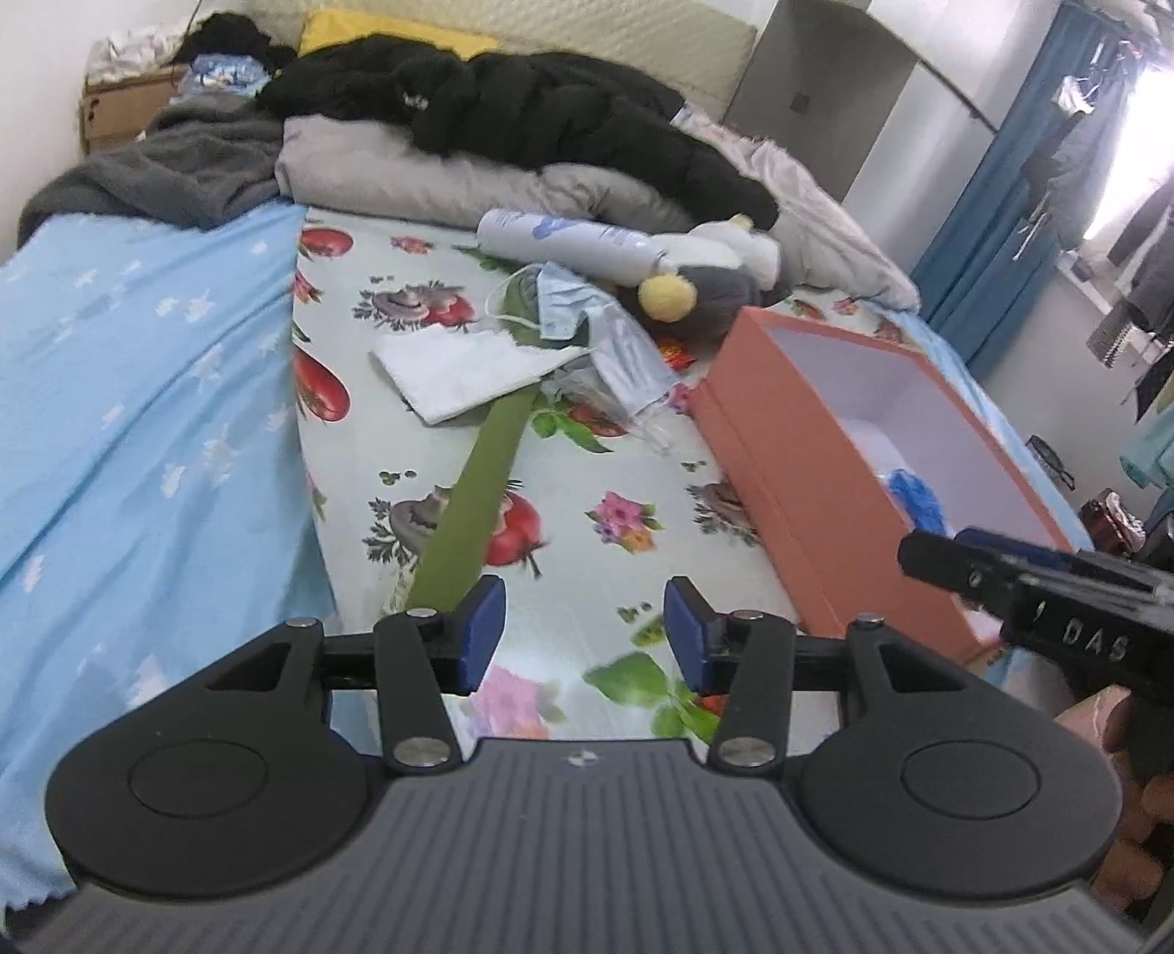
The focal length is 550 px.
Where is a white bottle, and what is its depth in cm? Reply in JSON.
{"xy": [625, 256], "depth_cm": 54.1}
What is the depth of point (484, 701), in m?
0.291
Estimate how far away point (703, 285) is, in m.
0.551
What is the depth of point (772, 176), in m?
1.250
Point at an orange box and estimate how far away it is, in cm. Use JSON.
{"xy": [805, 412], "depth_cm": 40.8}
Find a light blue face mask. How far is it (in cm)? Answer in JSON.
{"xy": [625, 356], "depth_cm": 51.5}
